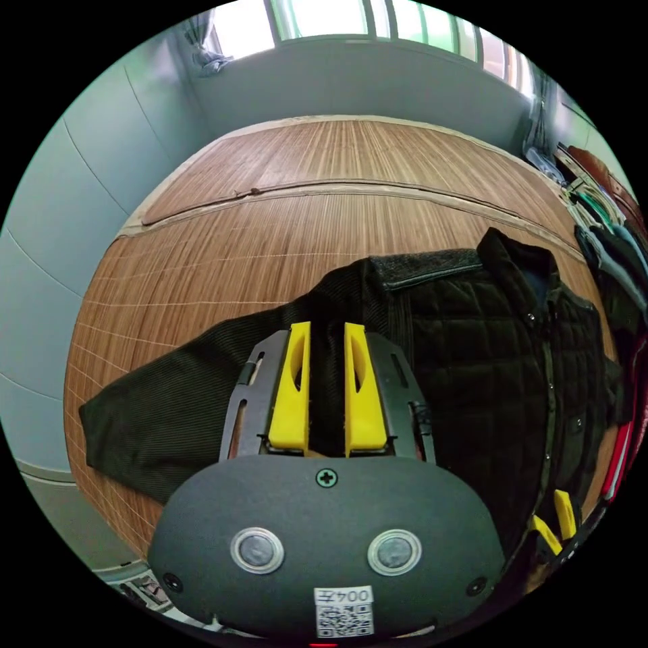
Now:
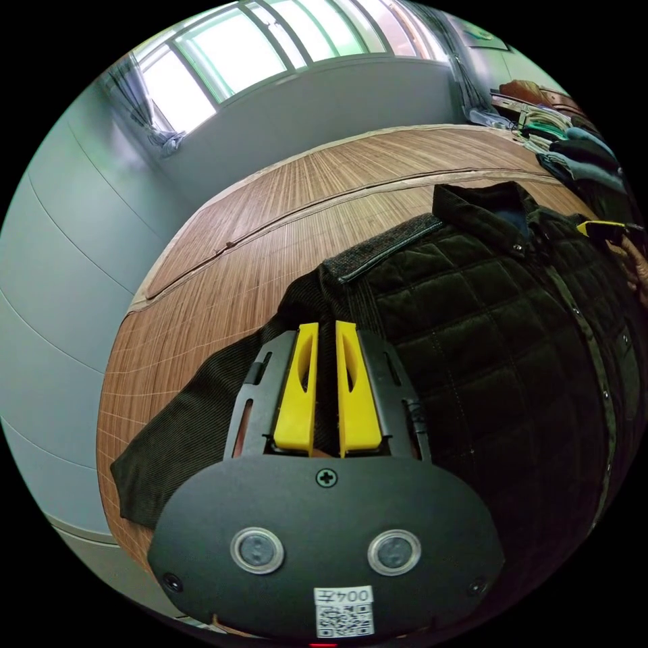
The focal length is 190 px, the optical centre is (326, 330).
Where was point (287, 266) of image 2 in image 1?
[323, 244]
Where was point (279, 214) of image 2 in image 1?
[320, 178]
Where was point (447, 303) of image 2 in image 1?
[465, 347]
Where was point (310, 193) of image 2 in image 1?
[358, 167]
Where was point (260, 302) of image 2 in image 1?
[286, 275]
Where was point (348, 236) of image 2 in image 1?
[394, 238]
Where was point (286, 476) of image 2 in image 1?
on the gripper
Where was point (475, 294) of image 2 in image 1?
[486, 346]
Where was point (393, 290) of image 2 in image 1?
[427, 319]
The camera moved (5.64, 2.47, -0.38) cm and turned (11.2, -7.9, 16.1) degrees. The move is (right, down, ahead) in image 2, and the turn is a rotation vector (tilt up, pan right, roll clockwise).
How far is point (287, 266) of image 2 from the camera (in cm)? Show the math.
Same point in image 1: (323, 244)
Lens distortion: small
With the camera's turn undone = (323, 244) rotated by (-11.2, 7.9, -16.1) degrees = (331, 286)
Shift in x = 331 − 287 = 44 px
Pixels from centre = 331 − 326 = 5 px
Depth = (focal length × move right − pixels from centre × move ahead) ÷ shift = (190 × 5.64 − 5 × (-0.38)) ÷ 44 = (1071.6 − (-1.9)) ÷ 44 = 1073.5 ÷ 44 = 24.4 cm
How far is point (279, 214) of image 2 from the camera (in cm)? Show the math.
Same point in image 1: (320, 178)
Lens distortion: too large to triangulate
Depth by eye ≈ 33.6 cm
